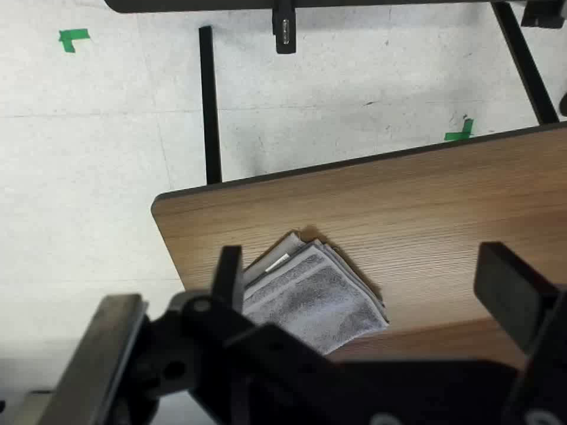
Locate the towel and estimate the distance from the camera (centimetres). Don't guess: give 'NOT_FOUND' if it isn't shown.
(318, 300), 57.1 cm
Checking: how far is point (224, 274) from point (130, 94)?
I'd say 114.6 cm.
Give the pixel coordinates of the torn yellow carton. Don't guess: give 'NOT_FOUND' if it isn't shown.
NOT_FOUND
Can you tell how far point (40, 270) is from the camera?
It's 151.2 cm away.
